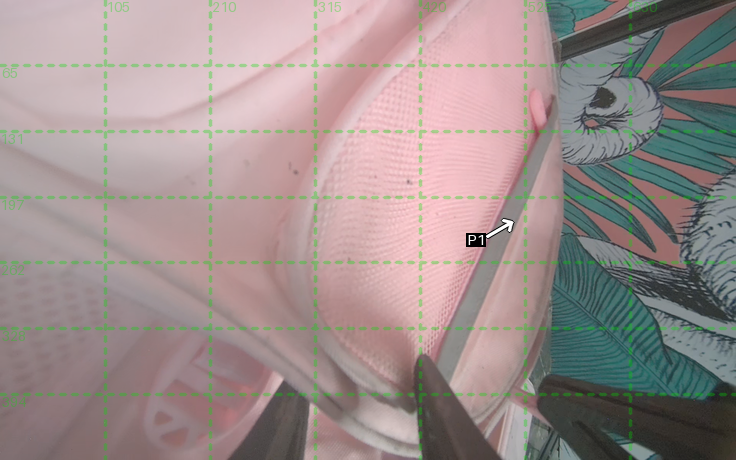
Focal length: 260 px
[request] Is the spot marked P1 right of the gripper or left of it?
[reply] Right.
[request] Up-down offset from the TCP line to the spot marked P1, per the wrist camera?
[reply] Up: 0.028 m.
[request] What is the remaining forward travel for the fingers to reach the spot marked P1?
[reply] About 0.057 m.
